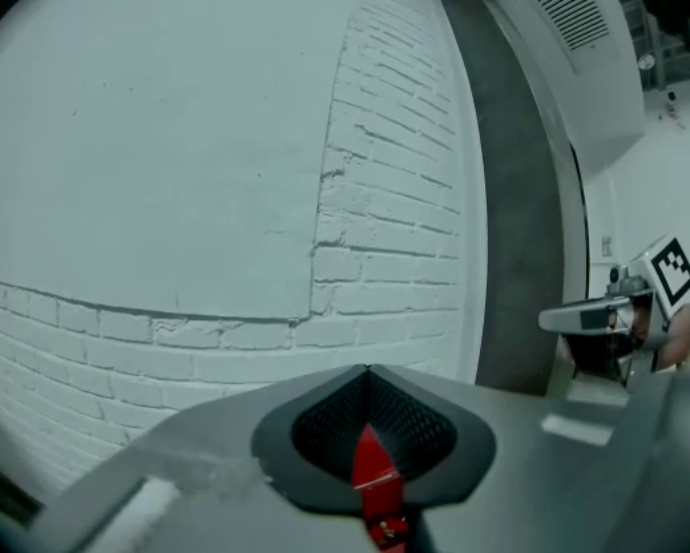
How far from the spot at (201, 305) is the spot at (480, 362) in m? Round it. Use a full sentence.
The spot at (201, 305) lies at a distance from the spot at (480, 362) of about 0.64 m.
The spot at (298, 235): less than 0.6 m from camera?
Yes.
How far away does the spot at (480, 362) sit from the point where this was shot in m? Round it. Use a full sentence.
From the lens, the spot at (480, 362) is about 0.46 m away.
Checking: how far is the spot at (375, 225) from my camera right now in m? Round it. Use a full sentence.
The distance from the camera to the spot at (375, 225) is 0.38 m.
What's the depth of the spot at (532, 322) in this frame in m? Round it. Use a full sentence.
From the viewpoint of this photo, the spot at (532, 322) is 0.34 m away.
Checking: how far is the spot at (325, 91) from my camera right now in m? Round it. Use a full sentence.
The range from the camera to the spot at (325, 91) is 0.31 m.
